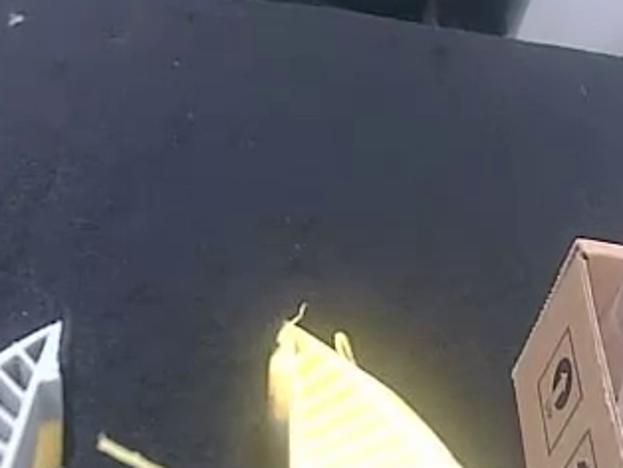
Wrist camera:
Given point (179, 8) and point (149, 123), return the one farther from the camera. Point (179, 8).
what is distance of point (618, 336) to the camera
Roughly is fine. 22 centimetres.
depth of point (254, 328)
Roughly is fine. 26 centimetres.
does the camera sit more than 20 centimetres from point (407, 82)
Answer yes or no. Yes.
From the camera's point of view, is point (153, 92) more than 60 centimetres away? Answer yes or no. No.
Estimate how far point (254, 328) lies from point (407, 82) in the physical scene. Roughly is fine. 16 centimetres.
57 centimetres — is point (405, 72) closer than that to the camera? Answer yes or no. Yes.
